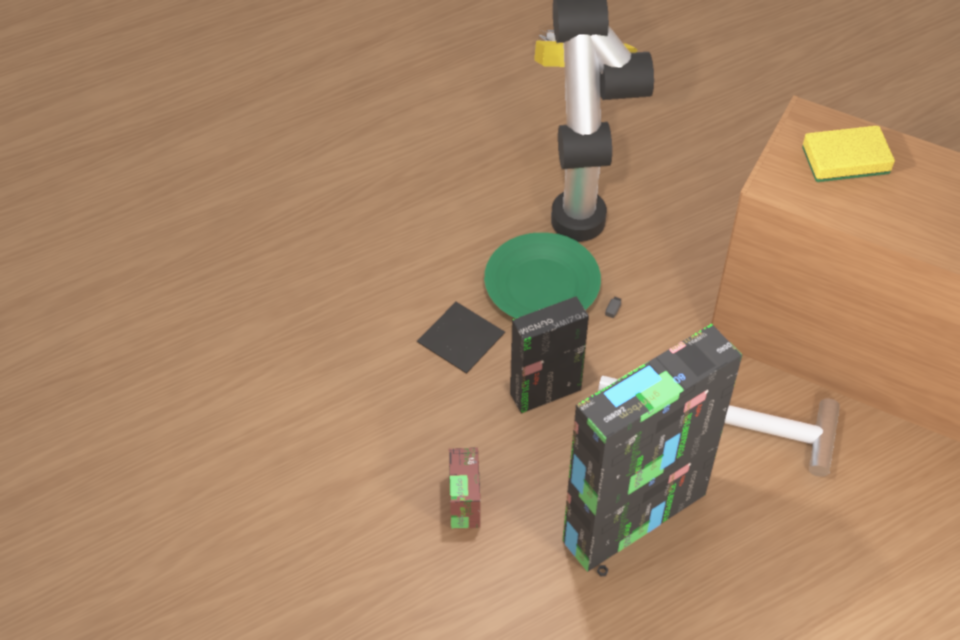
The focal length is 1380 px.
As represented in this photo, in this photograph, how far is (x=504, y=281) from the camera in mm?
2028

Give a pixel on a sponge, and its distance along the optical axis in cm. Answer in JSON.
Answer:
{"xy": [848, 154], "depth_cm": 172.6}

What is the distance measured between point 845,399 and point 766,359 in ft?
0.396

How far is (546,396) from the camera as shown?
1891 millimetres

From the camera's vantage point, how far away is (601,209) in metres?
2.075

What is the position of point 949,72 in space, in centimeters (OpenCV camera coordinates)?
(78.5, -41.4, 230.1)

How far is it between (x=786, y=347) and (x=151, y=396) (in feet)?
2.897

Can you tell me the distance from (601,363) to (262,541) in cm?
53.3

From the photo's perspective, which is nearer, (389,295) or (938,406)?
(938,406)

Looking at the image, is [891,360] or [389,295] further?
[389,295]

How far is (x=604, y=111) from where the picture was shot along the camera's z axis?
2.247m

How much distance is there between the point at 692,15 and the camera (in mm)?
2386

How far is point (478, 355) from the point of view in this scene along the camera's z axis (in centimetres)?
195.3

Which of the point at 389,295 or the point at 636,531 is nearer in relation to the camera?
the point at 636,531

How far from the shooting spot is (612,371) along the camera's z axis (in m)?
1.941

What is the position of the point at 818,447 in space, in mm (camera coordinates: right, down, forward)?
(452, 170, 1837)

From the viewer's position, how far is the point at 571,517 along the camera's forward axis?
5.607ft

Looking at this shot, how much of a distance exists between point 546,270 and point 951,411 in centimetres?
60.2
